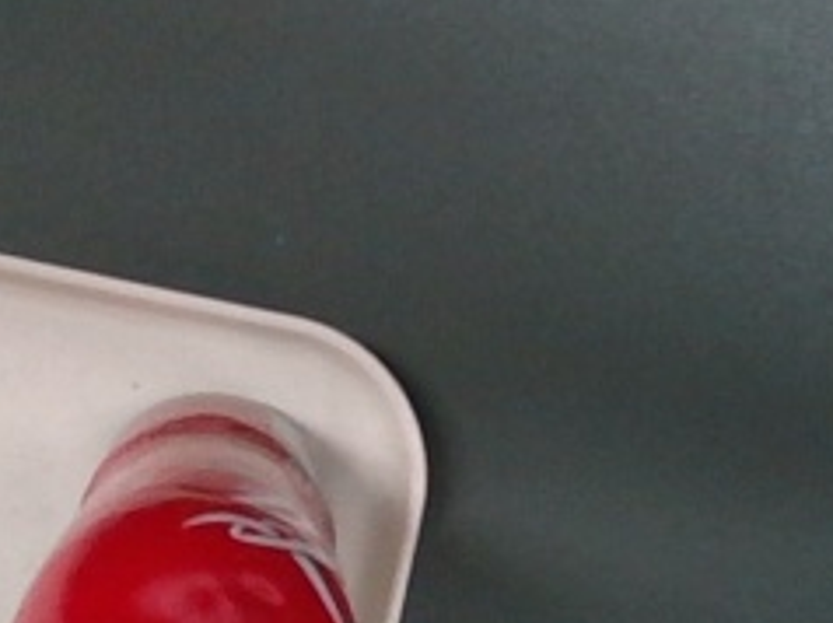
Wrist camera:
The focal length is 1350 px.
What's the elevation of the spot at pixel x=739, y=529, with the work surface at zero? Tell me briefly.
Its height is 0.0 cm.
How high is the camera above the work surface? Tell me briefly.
The camera is at 30.5 cm.
